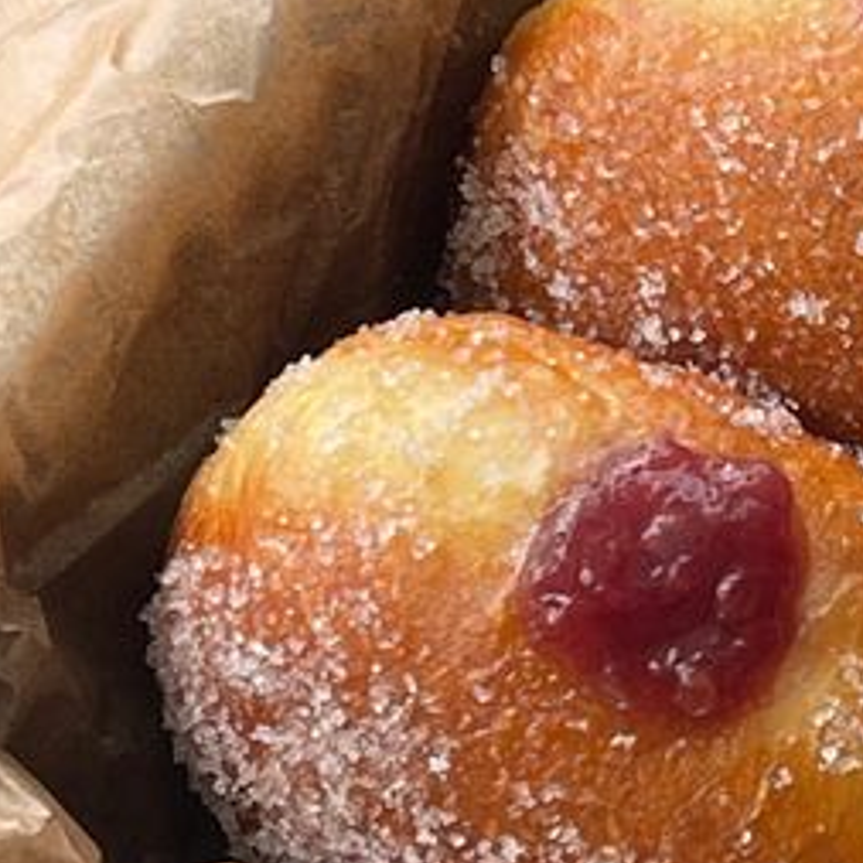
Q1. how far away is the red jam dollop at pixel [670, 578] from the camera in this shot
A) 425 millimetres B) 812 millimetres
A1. A

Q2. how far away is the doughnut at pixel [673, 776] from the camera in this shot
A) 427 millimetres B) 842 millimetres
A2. A

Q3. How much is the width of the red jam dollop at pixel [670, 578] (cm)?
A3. 2.2 centimetres

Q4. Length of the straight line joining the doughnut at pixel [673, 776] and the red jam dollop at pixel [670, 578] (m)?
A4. 0.016 metres

